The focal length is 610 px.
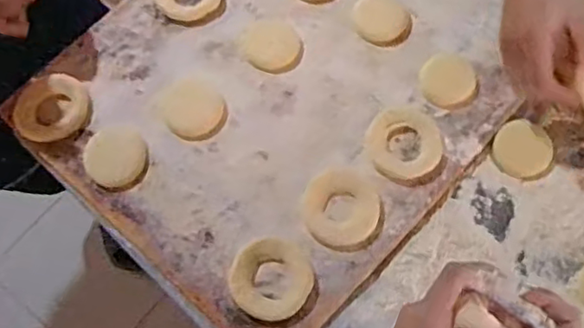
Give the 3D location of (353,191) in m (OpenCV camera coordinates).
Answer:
(0.065, 0.029, 0.642)

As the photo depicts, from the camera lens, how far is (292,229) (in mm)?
633

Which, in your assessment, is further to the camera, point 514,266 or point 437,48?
point 437,48

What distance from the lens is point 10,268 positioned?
1744mm

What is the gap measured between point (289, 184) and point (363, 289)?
0.447 feet

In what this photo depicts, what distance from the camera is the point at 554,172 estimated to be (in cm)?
62.9

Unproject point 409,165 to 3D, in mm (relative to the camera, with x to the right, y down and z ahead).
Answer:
(125, 2, 643)

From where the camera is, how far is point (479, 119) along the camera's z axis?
65.4 cm

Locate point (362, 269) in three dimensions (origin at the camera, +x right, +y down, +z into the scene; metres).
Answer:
(0.071, 0.106, 0.609)

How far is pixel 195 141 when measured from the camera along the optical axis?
689 mm

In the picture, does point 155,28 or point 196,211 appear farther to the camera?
point 155,28

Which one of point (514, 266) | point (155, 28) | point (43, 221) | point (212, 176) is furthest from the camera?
point (43, 221)

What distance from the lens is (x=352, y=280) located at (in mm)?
607

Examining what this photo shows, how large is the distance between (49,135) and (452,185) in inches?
17.32

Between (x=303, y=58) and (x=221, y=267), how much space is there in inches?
10.03

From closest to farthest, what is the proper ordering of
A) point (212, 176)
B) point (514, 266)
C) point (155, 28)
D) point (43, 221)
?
point (514, 266) → point (212, 176) → point (155, 28) → point (43, 221)

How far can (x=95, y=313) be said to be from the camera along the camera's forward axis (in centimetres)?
172.1

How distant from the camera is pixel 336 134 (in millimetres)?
669

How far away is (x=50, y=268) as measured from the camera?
175.1 centimetres

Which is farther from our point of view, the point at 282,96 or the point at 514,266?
the point at 282,96

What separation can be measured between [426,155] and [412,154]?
1.6 cm

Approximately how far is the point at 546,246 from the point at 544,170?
0.083 metres

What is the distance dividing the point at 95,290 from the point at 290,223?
124.8 centimetres
